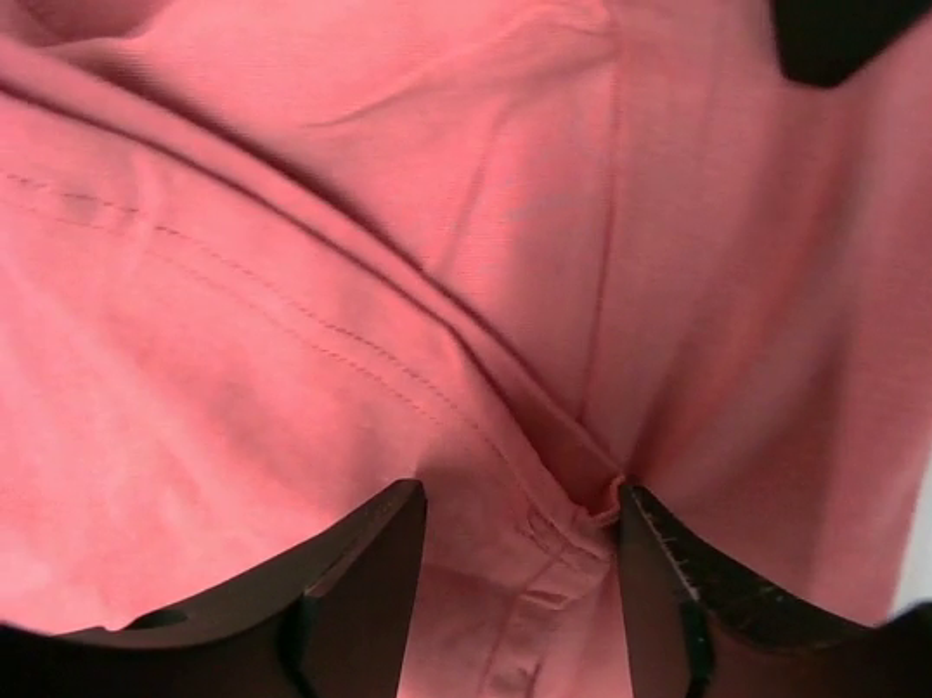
Input: By how much should the gripper move forward to bring its tips level with the cloth at (517, 255)? [millimeters]
Output: About 29 millimeters.
Input: is it lined up with the cloth at (517, 255) within 20 millimeters or not
True or false?
Output: False
